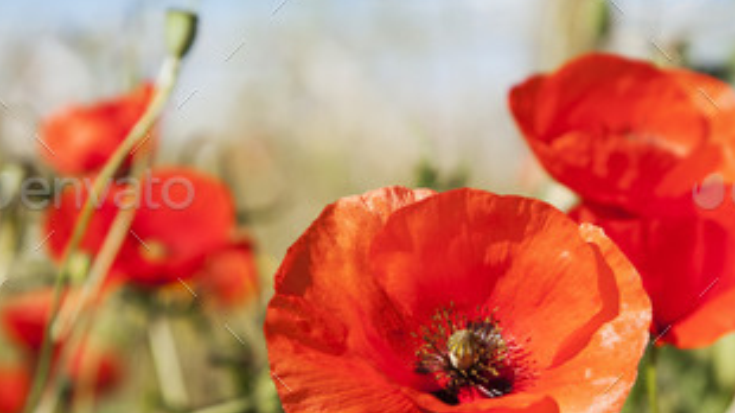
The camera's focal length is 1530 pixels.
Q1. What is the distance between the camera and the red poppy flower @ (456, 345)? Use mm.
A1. about 274 mm

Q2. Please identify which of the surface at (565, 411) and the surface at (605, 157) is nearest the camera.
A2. the surface at (565, 411)

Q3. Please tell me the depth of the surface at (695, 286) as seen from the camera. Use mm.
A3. about 291 mm

